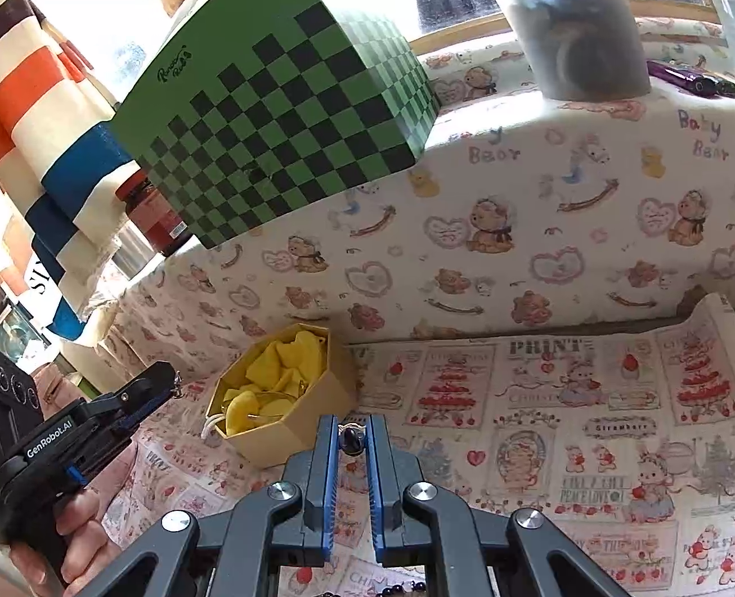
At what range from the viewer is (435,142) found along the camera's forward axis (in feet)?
0.571

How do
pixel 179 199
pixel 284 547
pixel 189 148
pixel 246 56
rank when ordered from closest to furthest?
pixel 284 547
pixel 246 56
pixel 189 148
pixel 179 199

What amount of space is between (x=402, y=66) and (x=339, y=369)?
21.3 cm

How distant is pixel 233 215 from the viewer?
214 mm

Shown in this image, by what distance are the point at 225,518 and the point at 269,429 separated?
154mm

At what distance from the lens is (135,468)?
1.084ft

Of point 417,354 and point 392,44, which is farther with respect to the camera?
point 417,354

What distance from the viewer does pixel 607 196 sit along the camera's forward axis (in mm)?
151

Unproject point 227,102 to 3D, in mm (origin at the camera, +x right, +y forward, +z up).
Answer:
(-72, 152, 107)

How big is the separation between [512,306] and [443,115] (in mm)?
142

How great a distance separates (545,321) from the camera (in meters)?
0.225

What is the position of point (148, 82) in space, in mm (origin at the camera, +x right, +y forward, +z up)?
(-127, 146, 135)

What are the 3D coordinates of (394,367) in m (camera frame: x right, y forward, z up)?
(0.021, 0.268, -0.054)

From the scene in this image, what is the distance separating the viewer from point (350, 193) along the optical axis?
206 millimetres

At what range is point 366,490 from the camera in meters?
0.189

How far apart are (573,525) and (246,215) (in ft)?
0.851

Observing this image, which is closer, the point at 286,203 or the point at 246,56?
the point at 246,56

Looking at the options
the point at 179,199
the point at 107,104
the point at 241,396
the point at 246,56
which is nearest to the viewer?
the point at 246,56

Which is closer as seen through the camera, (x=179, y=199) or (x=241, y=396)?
(x=179, y=199)

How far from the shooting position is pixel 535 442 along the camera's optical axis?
0.542 feet

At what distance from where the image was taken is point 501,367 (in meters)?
0.222

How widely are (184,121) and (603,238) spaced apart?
253 millimetres

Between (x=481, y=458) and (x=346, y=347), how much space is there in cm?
16.8
